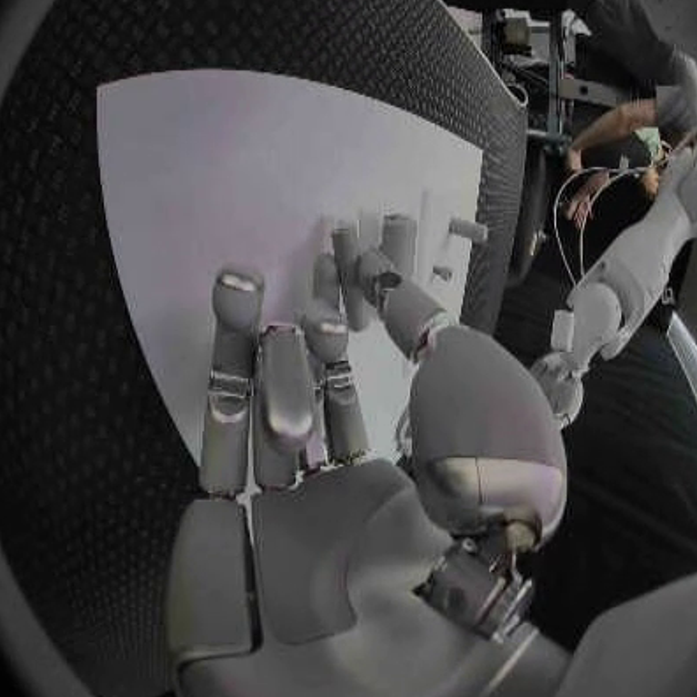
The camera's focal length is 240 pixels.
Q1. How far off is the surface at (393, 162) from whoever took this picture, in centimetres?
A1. ~15 centimetres

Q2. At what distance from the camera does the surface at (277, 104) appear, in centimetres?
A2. ~9 centimetres

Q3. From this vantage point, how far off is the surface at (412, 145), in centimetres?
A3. ~16 centimetres

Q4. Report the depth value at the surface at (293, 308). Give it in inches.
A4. ~6 inches

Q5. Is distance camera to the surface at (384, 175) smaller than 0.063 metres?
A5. No

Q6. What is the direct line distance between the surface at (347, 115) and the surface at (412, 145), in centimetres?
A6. ~7 centimetres

